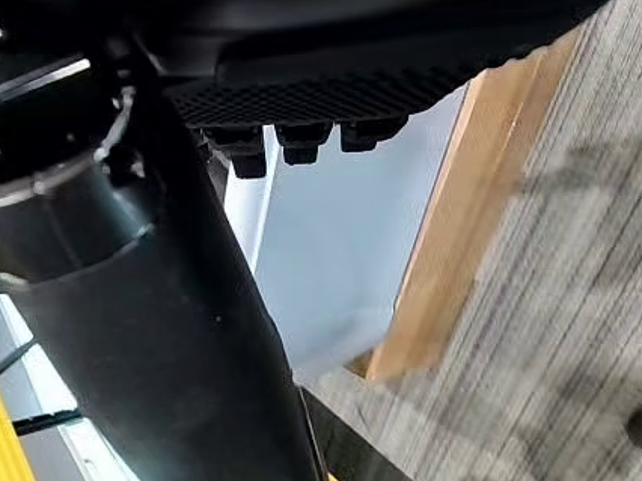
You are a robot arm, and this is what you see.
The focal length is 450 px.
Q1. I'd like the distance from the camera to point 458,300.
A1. 70.0 cm.

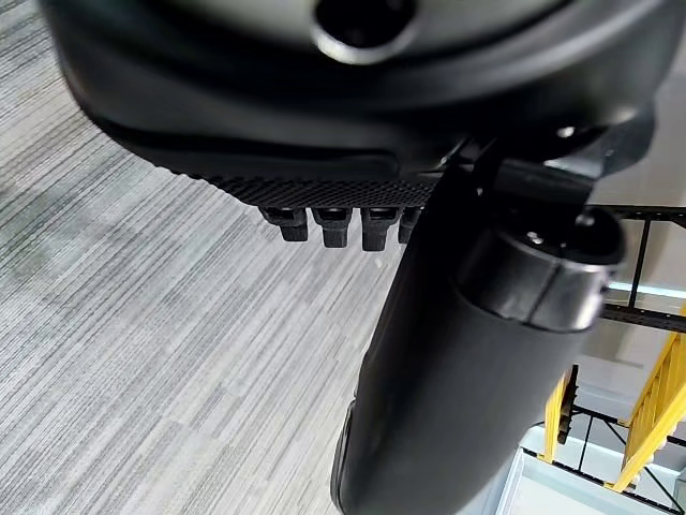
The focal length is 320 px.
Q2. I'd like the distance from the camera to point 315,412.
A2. 115.8 cm.

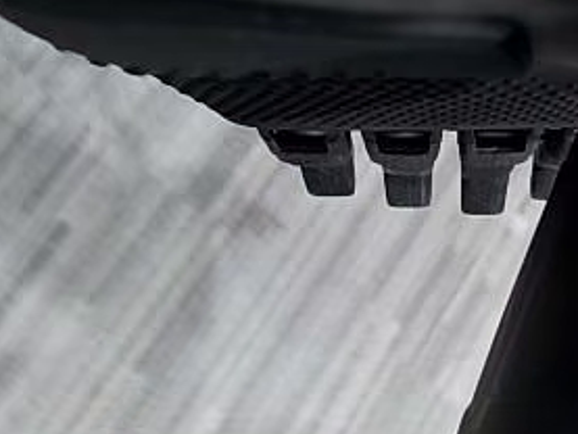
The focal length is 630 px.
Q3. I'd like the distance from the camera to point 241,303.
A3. 73.4 cm.

